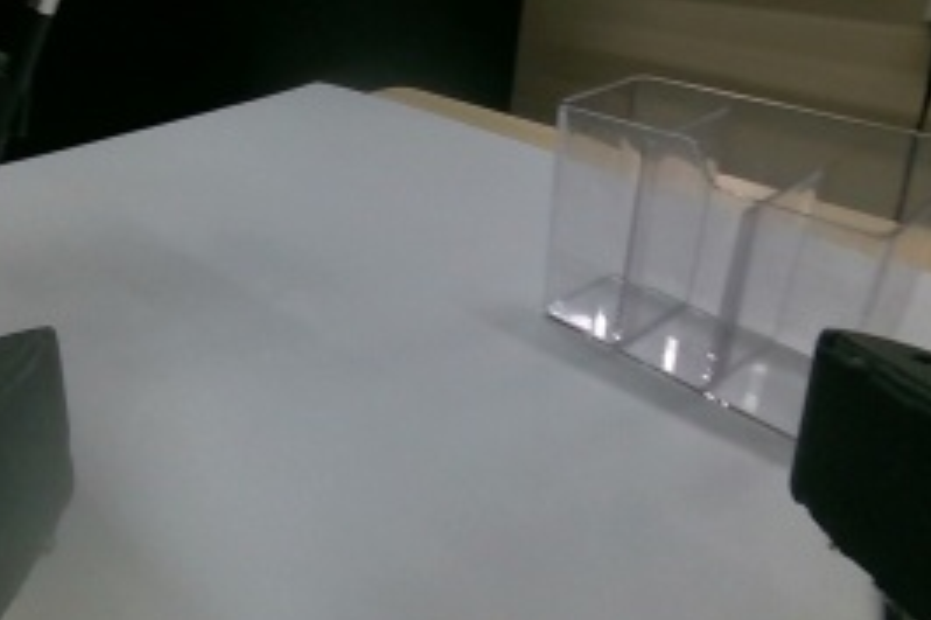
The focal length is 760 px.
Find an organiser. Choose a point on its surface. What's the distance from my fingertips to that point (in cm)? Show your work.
Where the fingertips would meet: pixel (422, 361), depth: about 11.2 cm
Organiser: pixel (747, 208), depth: about 25.7 cm
Ahead = object depth - fingertip depth = 25.7 - 11.2 = 14.5 cm
Right of the fingertips: about 12.2 cm
Down from the fingertips: about -4.1 cm
Total distance = sqrt(ahead^2 + right^2 + down^2) = sqrt(14.5^2 + 12.2^2 + (-4.1)^2) = 19.4 cm
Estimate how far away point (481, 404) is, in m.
0.303
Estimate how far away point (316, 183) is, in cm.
50.3
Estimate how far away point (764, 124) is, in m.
0.296
